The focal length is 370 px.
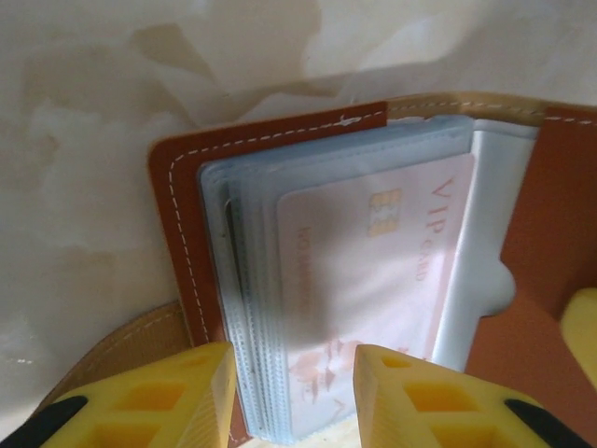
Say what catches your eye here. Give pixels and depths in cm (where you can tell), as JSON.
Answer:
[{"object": "clear sleeves", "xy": [244, 309]}, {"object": "whitish card", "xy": [373, 271], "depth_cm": 9.4}]

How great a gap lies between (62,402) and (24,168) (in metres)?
0.042

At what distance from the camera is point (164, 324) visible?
91mm

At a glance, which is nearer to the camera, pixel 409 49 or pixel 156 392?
pixel 156 392

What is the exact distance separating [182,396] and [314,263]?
3.9 centimetres

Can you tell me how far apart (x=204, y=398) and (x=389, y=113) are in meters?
0.073

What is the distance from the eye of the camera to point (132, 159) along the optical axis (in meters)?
0.075

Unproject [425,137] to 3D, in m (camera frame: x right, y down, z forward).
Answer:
(0.030, -0.020, 0.083)

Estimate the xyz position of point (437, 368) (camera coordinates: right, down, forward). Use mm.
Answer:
(30, 29, 75)

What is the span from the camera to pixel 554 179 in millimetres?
87

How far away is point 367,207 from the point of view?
85 mm

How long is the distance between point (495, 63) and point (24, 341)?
0.146 meters

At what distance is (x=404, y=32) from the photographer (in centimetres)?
9.2

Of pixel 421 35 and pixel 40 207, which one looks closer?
pixel 40 207

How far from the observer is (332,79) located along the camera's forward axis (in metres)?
0.088

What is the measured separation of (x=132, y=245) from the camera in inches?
3.22

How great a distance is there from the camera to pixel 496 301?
0.359ft
